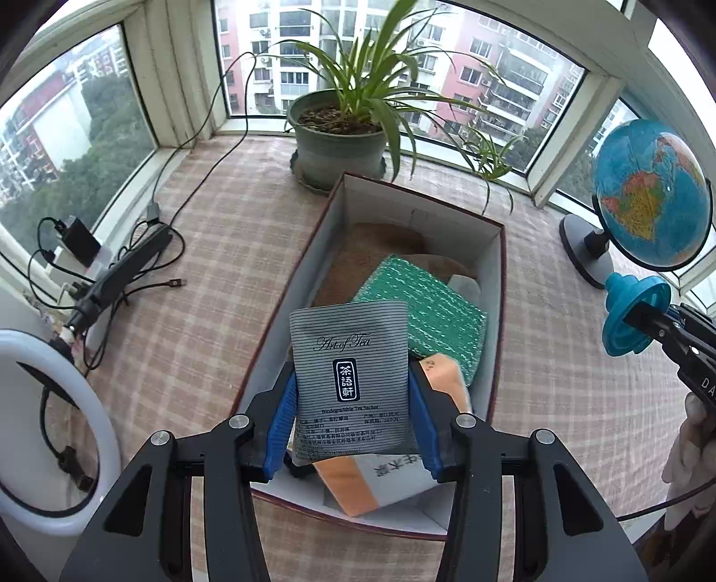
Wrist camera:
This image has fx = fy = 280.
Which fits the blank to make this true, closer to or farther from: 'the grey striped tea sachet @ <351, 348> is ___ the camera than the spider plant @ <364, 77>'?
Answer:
closer to
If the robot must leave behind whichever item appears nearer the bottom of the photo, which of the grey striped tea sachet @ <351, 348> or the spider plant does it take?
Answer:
the spider plant
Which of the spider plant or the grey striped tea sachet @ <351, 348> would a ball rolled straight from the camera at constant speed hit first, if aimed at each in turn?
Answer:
the grey striped tea sachet
